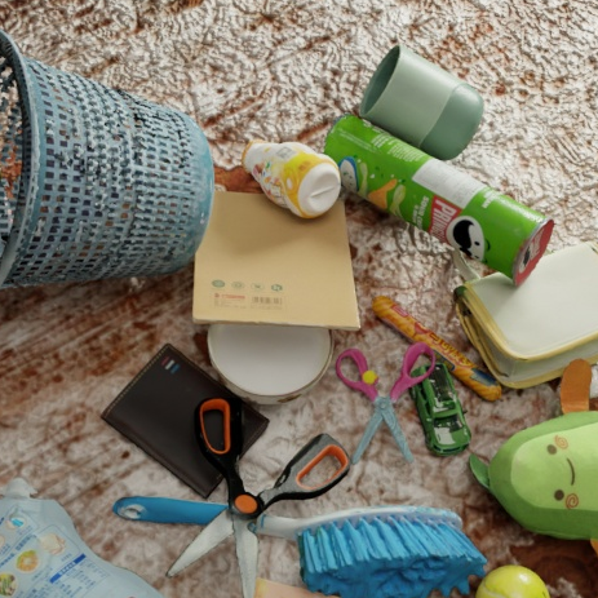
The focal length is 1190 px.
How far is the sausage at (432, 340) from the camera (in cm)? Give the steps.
Edge pixels: (373, 299), (501, 397)
Actual size across the view ≈ 15.5 cm
Size in the image = √((501 - 373)² + (397 - 299)²) = 161 px
Distance from the camera = focal length × actual size / size in the image = 1190 × 15.5 / 161 = 114.6 cm
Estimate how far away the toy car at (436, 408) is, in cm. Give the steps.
Edge pixels: (435, 363), (463, 451)
Actual size across the view ≈ 8.7 cm
Size in the image = √((463 - 435)² + (451 - 363)²) = 92 px
Distance from the camera = focal length × actual size / size in the image = 1190 × 8.7 / 92 = 112.5 cm
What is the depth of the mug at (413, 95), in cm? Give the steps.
Edge pixels: (372, 76), (474, 135)
Actual size across the view ≈ 12.0 cm
Size in the image = √((474 - 372)² + (135 - 76)²) = 118 px
Distance from the camera = focal length × actual size / size in the image = 1190 × 12.0 / 118 = 121.0 cm
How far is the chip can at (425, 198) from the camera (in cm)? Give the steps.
Edge pixels: (327, 135), (543, 255)
Actual size across the view ≈ 24.1 cm
Size in the image = √((543 - 327)² + (255 - 135)²) = 247 px
Distance from the camera = focal length × actual size / size in the image = 1190 × 24.1 / 247 = 116.1 cm
